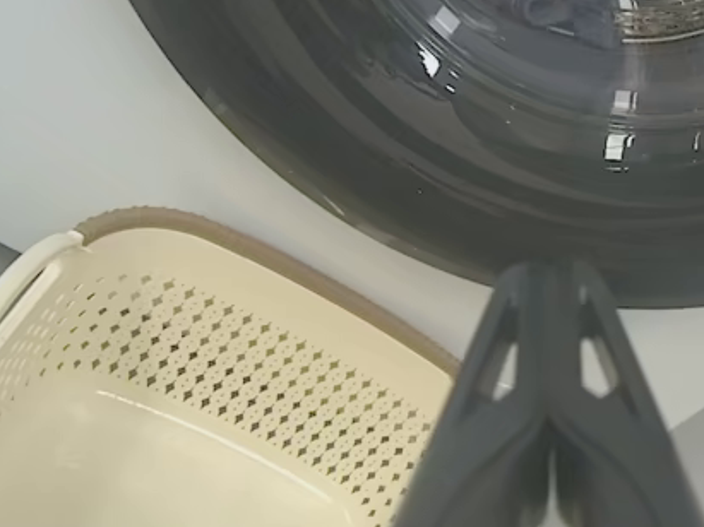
How far off is pixel column 168, row 185 from whoever took this picture? ~50.5 cm
What is the Euclidean distance between pixel column 110, row 132 and pixel column 261, row 416? ~20.8 cm
Distance from pixel column 57, row 26 to pixel column 155, row 245? ~12.7 cm
